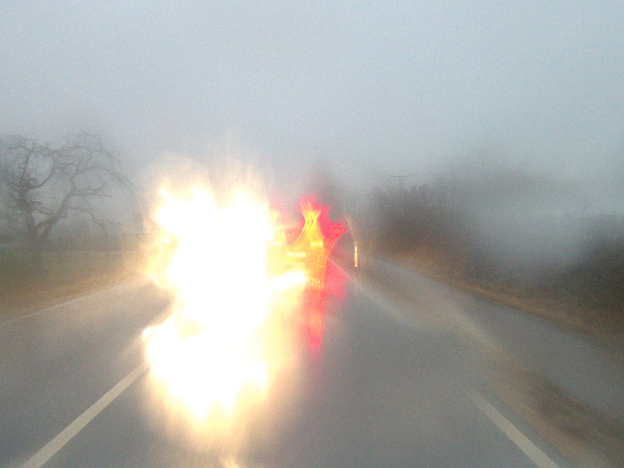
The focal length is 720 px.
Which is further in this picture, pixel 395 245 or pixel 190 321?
pixel 395 245

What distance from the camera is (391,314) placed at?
13.3 m

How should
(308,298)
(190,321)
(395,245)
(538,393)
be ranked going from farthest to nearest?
(395,245) > (308,298) > (190,321) > (538,393)

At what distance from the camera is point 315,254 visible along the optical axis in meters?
18.9

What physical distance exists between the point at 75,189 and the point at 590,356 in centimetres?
3707

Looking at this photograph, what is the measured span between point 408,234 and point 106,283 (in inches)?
974

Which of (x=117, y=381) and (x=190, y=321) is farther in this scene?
(x=190, y=321)

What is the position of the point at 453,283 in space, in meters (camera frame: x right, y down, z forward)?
(4.67, 1.56, 23.56)

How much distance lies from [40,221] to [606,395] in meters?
39.2

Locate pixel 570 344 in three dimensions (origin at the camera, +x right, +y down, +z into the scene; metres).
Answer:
(3.97, 1.63, 11.00)

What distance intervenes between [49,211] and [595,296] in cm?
3043

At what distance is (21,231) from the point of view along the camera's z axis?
41347mm

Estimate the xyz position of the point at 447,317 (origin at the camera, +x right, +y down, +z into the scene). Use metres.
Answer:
(2.67, 1.58, 14.12)

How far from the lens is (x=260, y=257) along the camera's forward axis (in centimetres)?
1880

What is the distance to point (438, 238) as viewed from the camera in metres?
34.4

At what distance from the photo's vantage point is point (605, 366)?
30.4 feet

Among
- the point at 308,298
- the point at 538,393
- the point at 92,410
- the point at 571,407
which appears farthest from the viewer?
the point at 308,298

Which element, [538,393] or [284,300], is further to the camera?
[284,300]

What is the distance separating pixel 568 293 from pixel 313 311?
20.8ft

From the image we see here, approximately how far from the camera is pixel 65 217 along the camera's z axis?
4054 centimetres

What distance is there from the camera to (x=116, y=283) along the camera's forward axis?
77.4 feet

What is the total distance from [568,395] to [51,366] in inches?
226

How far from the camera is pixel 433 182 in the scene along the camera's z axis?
5439 centimetres
